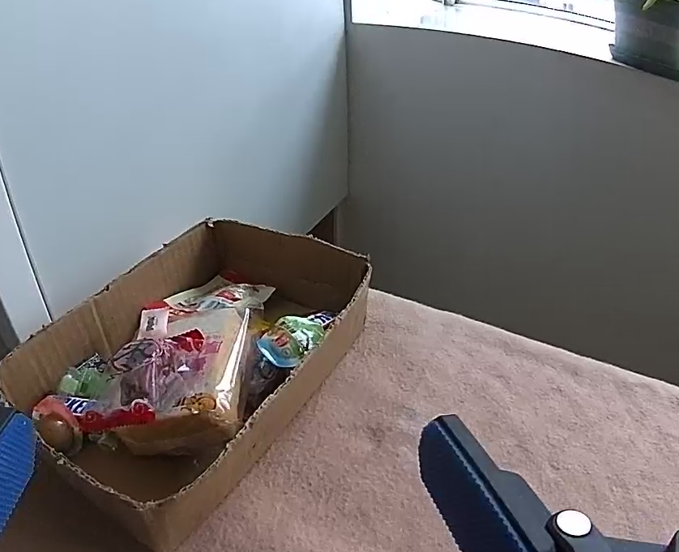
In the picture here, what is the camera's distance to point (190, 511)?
228mm

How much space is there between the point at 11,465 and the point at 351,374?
300 millimetres

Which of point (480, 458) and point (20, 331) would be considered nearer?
point (480, 458)

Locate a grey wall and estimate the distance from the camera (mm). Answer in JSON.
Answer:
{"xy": [585, 186], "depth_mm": 704}

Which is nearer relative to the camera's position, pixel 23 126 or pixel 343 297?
pixel 23 126

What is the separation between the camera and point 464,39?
677 mm

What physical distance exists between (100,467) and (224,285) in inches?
8.00

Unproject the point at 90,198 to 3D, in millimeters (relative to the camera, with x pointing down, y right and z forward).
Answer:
(-66, -205, 374)

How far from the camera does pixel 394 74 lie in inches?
29.53

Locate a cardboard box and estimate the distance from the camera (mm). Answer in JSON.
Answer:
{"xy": [284, 405], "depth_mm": 294}

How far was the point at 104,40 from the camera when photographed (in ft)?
1.11

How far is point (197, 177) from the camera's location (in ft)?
1.64

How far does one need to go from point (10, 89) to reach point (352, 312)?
0.29m

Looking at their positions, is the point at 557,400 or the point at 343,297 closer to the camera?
the point at 557,400

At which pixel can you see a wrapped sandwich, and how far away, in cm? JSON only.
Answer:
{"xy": [212, 382], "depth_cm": 26.9}

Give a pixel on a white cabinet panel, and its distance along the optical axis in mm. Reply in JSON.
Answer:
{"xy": [140, 73], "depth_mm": 387}

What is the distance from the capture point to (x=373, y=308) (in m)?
0.43

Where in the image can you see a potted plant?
[654,19]

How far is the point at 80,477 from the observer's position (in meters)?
0.21

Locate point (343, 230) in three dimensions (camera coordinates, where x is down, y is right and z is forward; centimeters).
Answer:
(-8.5, 0.8, 94.0)

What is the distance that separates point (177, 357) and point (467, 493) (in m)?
0.21

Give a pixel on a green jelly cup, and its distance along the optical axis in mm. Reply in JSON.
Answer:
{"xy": [289, 341], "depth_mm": 319}

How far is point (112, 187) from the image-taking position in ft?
1.29
